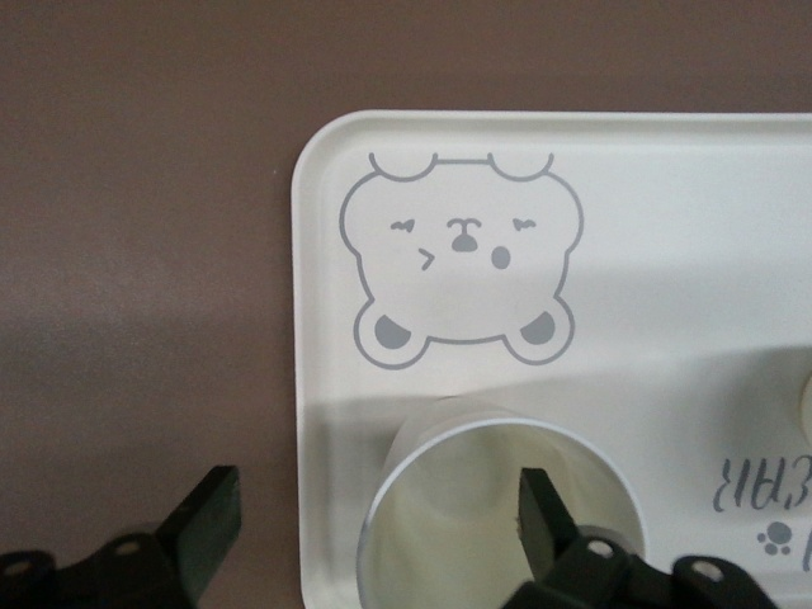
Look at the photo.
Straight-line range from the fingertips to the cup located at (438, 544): 5.5 centimeters.
